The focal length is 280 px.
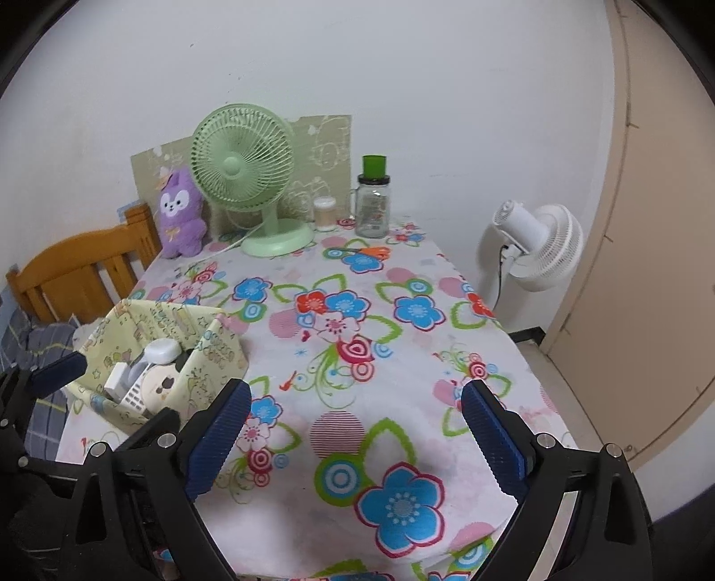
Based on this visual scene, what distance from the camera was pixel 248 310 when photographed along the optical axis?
16.60 inches

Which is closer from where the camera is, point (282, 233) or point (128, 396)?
point (128, 396)

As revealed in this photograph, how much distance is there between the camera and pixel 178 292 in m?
0.464

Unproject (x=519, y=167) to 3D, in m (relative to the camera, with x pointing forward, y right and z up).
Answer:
(0.682, 0.523, 0.442)

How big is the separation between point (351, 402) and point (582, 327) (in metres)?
1.253

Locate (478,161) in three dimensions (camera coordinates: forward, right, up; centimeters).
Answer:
(66.3, 36.1, 42.2)

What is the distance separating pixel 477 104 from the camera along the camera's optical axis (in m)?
0.550

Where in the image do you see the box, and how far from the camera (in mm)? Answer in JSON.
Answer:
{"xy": [215, 353], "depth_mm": 254}

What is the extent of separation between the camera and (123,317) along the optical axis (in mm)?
287

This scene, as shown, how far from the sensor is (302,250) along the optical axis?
0.574 m

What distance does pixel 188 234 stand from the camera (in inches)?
21.62

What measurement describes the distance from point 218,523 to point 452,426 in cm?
26.5

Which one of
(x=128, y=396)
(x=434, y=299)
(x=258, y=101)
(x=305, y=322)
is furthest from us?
(x=258, y=101)

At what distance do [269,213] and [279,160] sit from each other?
16.5 cm

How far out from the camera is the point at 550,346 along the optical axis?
3.888ft

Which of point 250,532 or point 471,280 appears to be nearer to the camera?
point 250,532

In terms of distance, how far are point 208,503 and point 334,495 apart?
12.9 cm

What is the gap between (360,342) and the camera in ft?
1.208
